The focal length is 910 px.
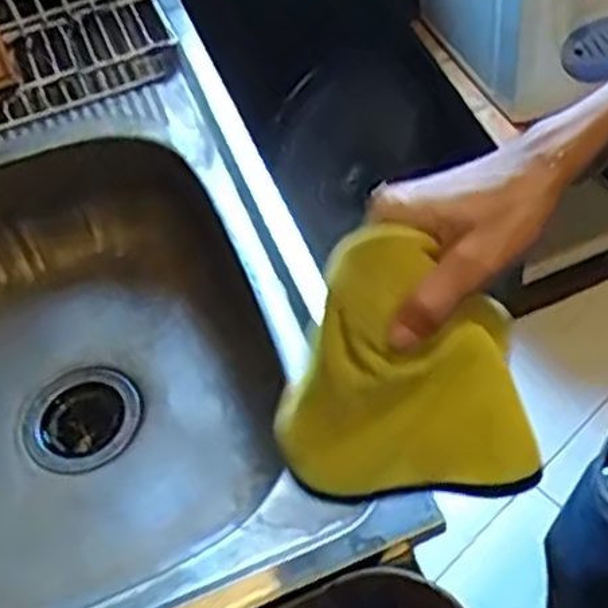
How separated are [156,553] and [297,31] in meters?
0.758

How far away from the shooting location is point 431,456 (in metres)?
0.475

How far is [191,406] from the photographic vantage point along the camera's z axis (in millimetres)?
912

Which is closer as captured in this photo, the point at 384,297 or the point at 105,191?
the point at 384,297

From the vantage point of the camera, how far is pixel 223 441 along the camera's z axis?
887 mm

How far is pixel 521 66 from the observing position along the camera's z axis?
1.215 metres

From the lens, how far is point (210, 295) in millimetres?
989

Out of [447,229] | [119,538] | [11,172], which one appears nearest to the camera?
[447,229]

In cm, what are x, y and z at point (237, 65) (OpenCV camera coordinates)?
(-8.6, -31.4, 119.9)

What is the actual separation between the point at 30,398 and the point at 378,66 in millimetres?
774

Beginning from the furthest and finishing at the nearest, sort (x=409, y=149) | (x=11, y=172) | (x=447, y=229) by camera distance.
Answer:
1. (x=409, y=149)
2. (x=11, y=172)
3. (x=447, y=229)

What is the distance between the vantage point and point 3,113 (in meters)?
0.948

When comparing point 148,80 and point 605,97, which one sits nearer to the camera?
point 605,97

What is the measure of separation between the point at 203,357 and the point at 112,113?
267mm

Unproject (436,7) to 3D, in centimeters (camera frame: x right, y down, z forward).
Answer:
(20.5, -46.0, 138.0)

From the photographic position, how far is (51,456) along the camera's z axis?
88.9 cm

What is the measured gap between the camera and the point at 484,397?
449mm

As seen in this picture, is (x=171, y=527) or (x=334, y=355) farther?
(x=171, y=527)

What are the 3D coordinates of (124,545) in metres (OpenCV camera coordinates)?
(-0.157, 0.213, 0.835)

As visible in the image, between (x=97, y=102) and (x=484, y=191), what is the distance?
0.642 meters

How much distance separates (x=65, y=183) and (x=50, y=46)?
0.553ft

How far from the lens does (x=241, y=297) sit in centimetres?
101.3

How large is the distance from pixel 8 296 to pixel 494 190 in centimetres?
70.2
